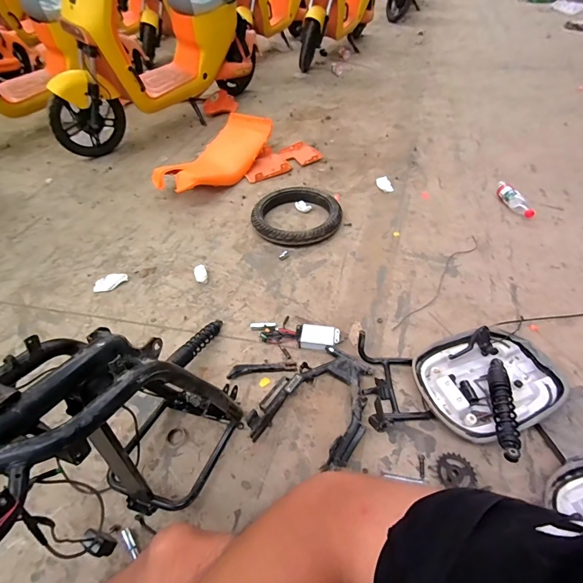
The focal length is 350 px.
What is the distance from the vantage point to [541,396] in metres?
0.864

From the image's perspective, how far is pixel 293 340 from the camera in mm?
1051

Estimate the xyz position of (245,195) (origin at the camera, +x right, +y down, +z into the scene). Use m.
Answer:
(-0.212, -0.439, 1.595)

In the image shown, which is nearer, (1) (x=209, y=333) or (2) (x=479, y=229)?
(1) (x=209, y=333)

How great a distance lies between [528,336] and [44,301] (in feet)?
5.096

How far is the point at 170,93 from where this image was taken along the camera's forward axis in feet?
6.162

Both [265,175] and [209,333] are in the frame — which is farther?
[265,175]

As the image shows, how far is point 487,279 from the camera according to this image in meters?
1.182

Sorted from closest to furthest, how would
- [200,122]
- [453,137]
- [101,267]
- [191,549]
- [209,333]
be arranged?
1. [191,549]
2. [209,333]
3. [101,267]
4. [453,137]
5. [200,122]

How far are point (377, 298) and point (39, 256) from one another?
130.2 cm

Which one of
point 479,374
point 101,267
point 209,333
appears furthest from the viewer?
point 101,267

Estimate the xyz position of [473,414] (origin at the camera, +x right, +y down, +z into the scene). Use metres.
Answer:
(0.431, 0.291, 0.825)

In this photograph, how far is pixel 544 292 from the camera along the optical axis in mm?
1147

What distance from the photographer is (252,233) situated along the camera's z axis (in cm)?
140.1

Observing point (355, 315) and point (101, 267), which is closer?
point (355, 315)

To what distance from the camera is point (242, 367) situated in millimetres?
967

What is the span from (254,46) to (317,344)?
2.217 meters

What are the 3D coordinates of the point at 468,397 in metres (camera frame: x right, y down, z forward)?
(0.438, 0.262, 0.862)

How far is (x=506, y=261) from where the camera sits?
4.103 ft

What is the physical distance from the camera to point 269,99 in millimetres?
2346

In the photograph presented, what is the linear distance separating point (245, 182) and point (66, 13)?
101.9 centimetres

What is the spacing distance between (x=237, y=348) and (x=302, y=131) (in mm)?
1502

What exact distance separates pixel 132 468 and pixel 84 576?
270 millimetres
